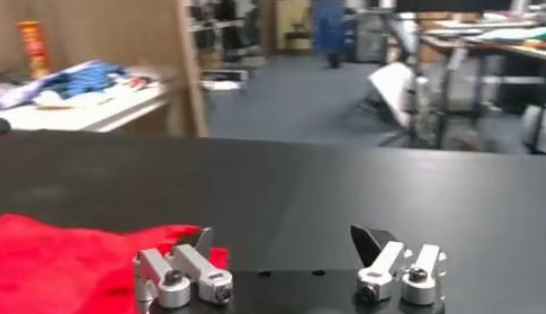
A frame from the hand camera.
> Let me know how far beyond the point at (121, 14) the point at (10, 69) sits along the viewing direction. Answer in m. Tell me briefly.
0.28 m, approximately.
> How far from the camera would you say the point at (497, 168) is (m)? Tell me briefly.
Looks like 0.48 m.
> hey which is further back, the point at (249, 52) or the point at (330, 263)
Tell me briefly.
The point at (249, 52) is more distant.
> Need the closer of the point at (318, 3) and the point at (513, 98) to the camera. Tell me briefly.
Looks like the point at (513, 98).
